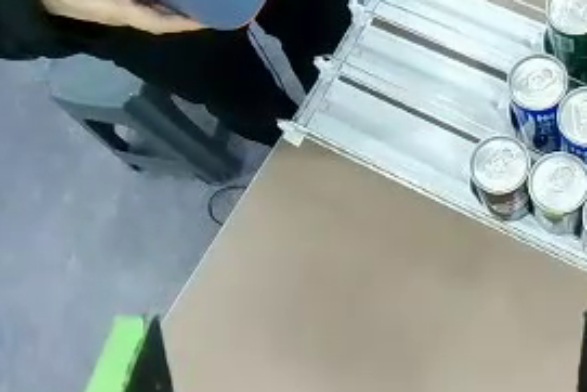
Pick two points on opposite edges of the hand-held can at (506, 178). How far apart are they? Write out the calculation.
Actual size ≈ 4.7 cm
Edges: (471, 178), (527, 178)
Size in the image = 527 − 471 = 56 px
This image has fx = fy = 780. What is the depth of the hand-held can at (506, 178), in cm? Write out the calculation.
Depth = focal length × actual size ÷ size in the image = 780 × 4.7 ÷ 56 = 65.5 cm
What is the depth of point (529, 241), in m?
0.728
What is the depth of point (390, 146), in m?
0.797
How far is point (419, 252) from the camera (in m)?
0.755
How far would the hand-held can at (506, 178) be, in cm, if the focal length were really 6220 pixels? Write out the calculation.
Depth = focal length × actual size ÷ size in the image = 6220 × 4.7 ÷ 56 = 522.0 cm
